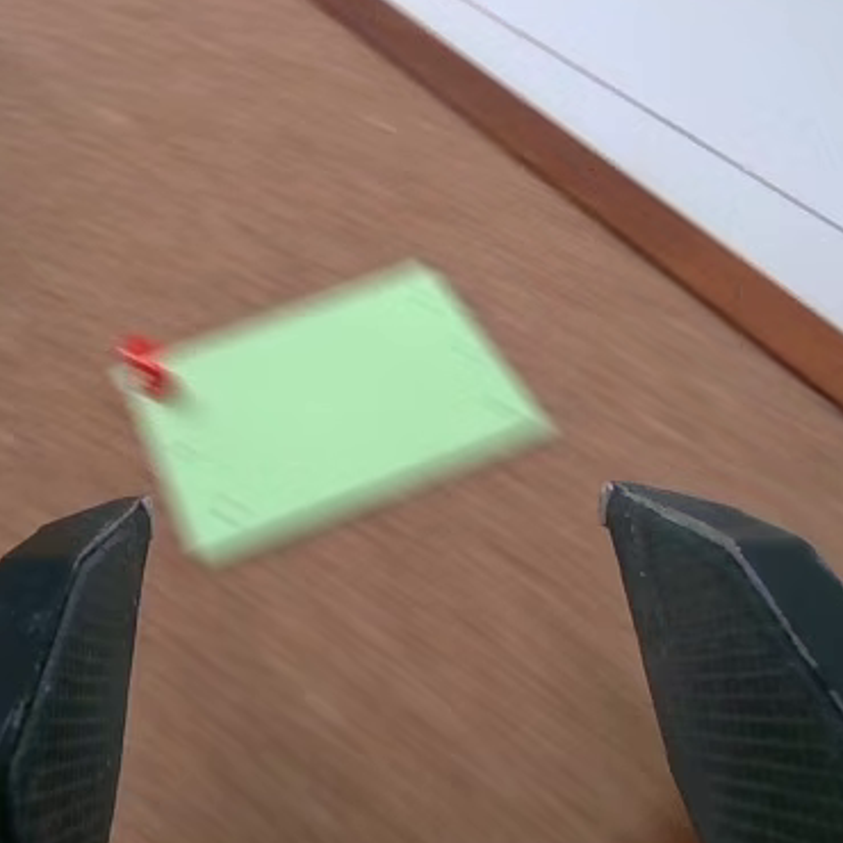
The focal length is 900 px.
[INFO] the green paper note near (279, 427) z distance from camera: 18.3 centimeters
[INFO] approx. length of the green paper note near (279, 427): 7.6 centimeters
